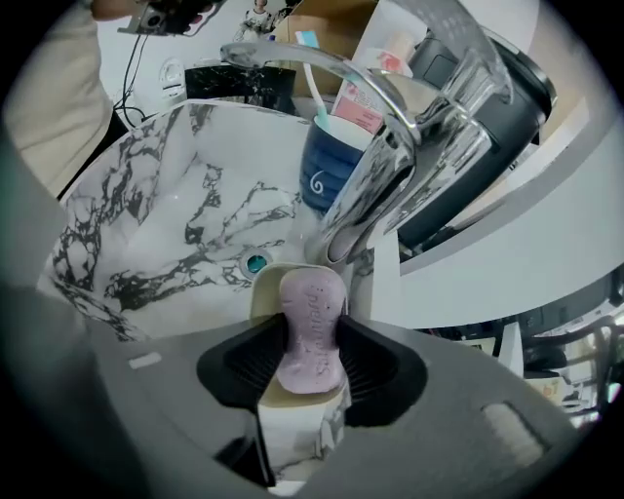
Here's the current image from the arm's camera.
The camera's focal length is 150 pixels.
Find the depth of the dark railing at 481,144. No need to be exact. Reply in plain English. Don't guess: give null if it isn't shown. null
Between the blue cup at 331,172 and the point at 265,223, what's the distance? No need to be exact. Reply in plain English. Don't guess: give null if it isn't shown. Roughly 21 cm.
Give a pixel on the drain, and its distance along the optical axis in cm. Don't guess: give null if it isn't shown. 256,260, 26 cm
how far is the marbled sink at 175,225 from the point at 192,156 in real life
No need to be exact. Reply in plain English. Don't guess: give null if it isn't shown. The distance is about 19 cm.
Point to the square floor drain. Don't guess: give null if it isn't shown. null
